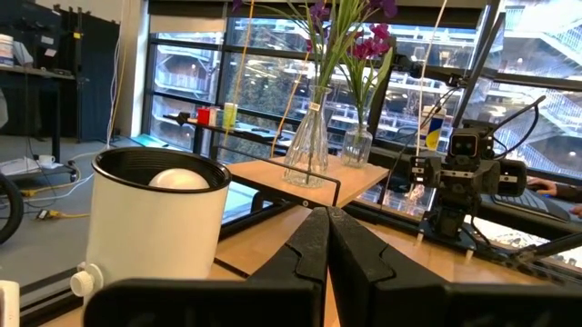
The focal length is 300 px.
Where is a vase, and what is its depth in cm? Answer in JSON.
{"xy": [356, 148], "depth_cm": 66.0}
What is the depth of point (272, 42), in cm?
355.5
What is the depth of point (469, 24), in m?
2.928
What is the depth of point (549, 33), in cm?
268.3
